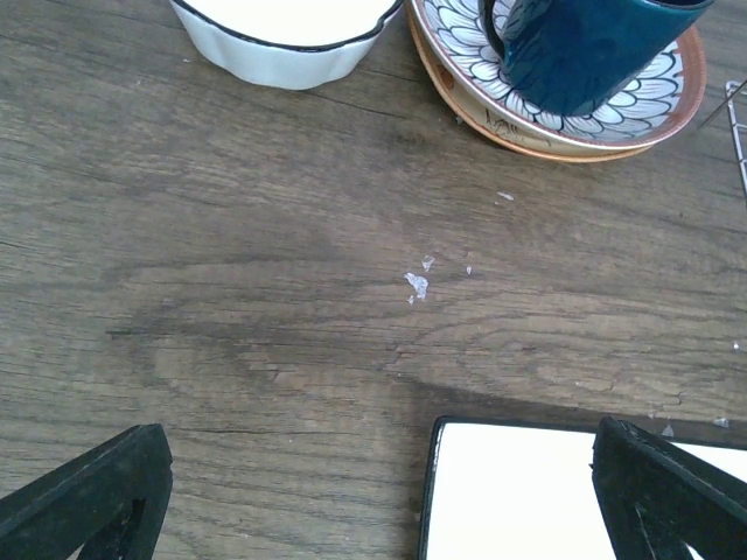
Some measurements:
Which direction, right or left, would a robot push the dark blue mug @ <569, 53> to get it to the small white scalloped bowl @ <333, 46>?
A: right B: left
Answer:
B
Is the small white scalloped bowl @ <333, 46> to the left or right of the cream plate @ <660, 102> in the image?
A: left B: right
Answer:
A
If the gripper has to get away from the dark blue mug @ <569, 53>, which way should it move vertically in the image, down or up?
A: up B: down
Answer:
B
